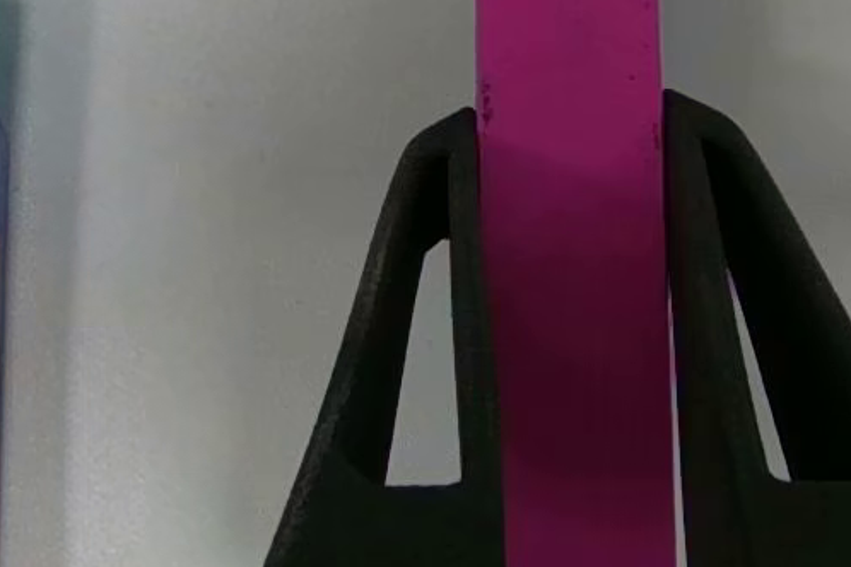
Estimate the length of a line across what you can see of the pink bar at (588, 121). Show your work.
Physical size ≈ 2.0 cm
Edges: (477, 126), (661, 119)
Apparent size = √((661 − 477)² + (126 − 119)²) = 184 px
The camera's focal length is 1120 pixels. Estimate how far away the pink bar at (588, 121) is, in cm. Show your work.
Depth = focal length × physical size ÷ apparent size = 1120 × 2.0 ÷ 184 = 12.2 cm
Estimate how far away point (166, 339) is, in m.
0.139
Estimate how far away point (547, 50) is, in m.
0.119
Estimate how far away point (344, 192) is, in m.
0.137
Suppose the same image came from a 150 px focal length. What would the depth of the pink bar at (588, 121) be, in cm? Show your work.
Depth = focal length × physical size ÷ apparent size = 150 × 2.0 ÷ 184 = 1.6 cm
